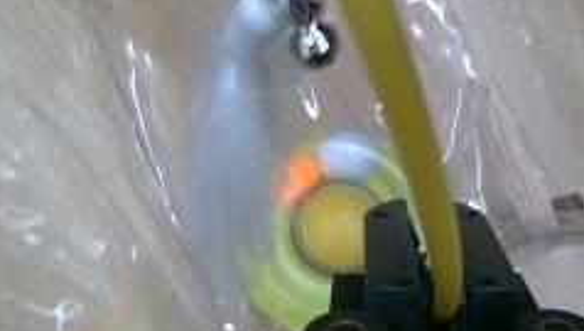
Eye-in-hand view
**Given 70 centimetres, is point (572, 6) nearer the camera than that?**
yes

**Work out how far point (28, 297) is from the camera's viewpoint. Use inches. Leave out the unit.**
11.7

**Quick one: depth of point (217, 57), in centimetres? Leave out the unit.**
31.2

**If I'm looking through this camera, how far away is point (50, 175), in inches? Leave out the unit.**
12.0

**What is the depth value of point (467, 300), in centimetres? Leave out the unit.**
7.5

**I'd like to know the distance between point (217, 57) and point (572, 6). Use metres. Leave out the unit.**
0.214

